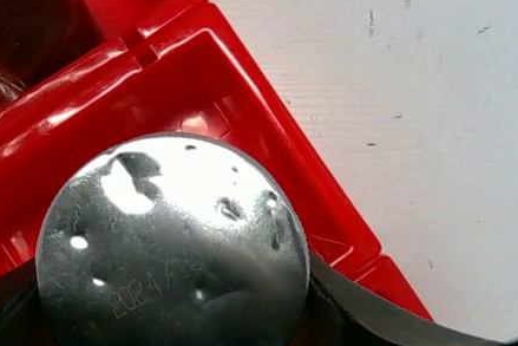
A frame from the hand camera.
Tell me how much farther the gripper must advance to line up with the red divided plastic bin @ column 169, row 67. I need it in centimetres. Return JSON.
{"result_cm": 7.7}
